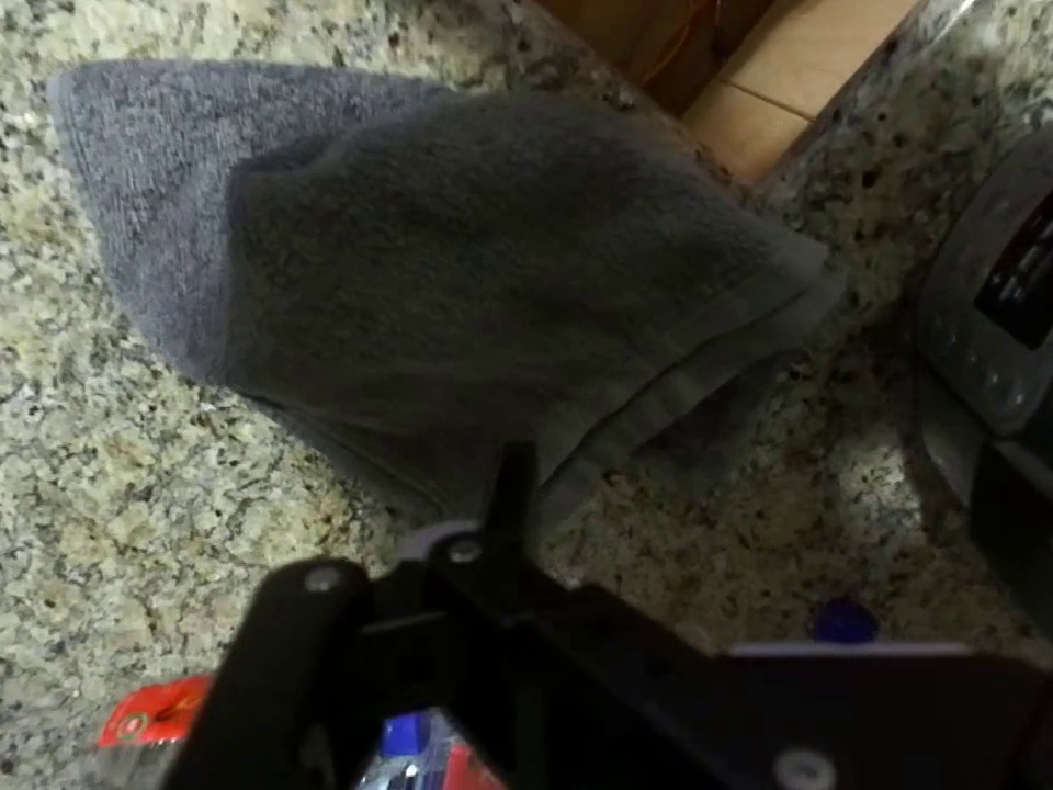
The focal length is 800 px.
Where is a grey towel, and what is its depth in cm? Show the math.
Pixel: (475, 264)
Edges: (108, 270), (815, 330)
Span in the image = √((815 - 108)² + (330 - 270)²) = 710 px
Physical span ≈ 29.9 cm
Distance = focal length · physical span / span in the image = 800 · 29.9 / 710 = 33.7 cm
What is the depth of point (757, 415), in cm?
40.6
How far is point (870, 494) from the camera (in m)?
0.440
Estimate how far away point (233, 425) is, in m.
0.418
